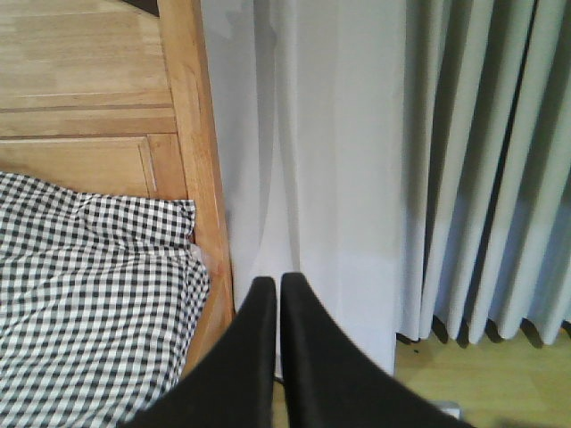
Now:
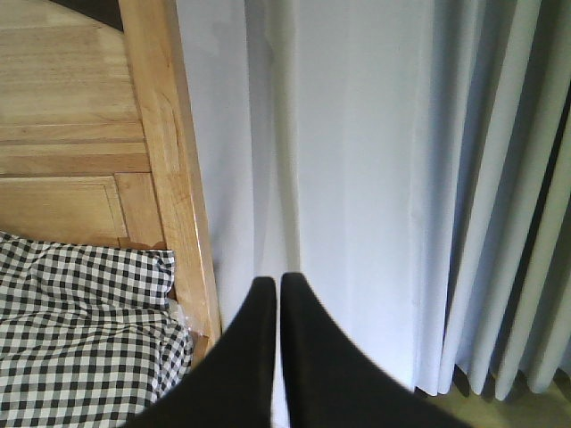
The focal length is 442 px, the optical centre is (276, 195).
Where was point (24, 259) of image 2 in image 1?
[72, 206]
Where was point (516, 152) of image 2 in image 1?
[480, 123]
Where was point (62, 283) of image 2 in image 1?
[104, 224]
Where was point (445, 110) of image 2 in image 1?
[420, 85]
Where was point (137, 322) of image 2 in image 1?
[166, 255]
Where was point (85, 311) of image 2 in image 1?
[123, 246]
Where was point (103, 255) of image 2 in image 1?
[137, 203]
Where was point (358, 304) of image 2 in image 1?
[347, 250]
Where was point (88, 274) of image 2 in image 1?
[125, 217]
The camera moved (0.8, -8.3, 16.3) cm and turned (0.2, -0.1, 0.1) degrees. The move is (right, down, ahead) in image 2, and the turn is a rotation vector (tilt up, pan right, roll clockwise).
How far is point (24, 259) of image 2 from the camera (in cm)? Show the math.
In image 1: (72, 206)
Lens distortion: small
With the camera's turn undone = (72, 206) rotated by (-0.2, 0.1, -0.1) degrees = (73, 208)
Parallax in y = 208 - 259 = -51 px
Pixels from centre = 208 - 195 = 13 px
Depth = (focal length * move down - pixels from centre * move ahead) / parallax = (442 * (-8.3) - 13 * 16.3) / (-51) = (-3668.6 - 211.9) / (-51) = -3880.5 / (-51) = 76.1 cm
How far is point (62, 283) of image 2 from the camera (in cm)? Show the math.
In image 1: (104, 224)
Lens distortion: small
With the camera's turn undone = (104, 224) rotated by (-0.2, 0.1, -0.1) degrees = (105, 226)
Parallax in y = 226 - 283 = -57 px
Pixels from centre = 226 - 195 = 31 px
Depth = (focal length * move down - pixels from centre * move ahead) / parallax = (442 * (-8.3) - 31 * 16.3) / (-57) = (-3668.6 - 505.3) / (-57) = -4173.9 / (-57) = 73.2 cm
